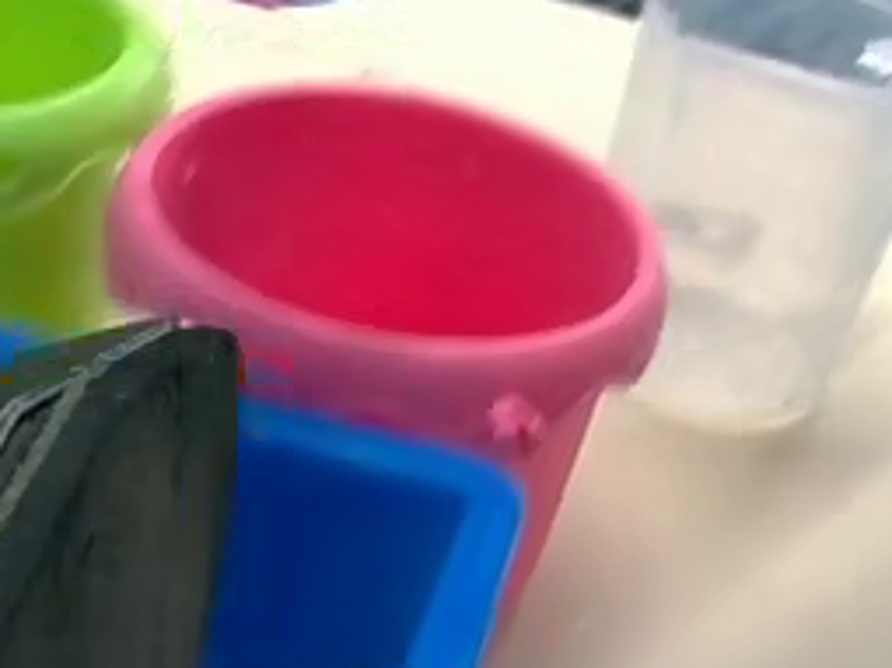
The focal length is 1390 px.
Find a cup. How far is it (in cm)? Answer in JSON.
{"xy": [795, 89], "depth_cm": 37.3}
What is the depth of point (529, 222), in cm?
33.3
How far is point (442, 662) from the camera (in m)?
0.209
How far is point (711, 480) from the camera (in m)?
0.411
